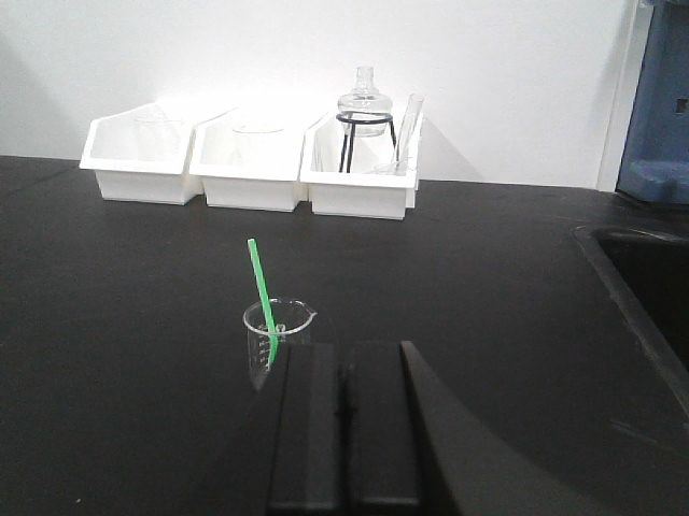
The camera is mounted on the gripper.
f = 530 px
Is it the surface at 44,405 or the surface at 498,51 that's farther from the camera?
the surface at 498,51
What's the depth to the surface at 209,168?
72.3 cm
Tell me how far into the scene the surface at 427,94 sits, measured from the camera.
85.0 cm
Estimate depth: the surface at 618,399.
39.0 cm
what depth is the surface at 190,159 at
74.3 cm
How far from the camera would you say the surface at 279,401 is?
9.3 cm
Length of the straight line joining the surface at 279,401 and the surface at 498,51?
82.1 cm
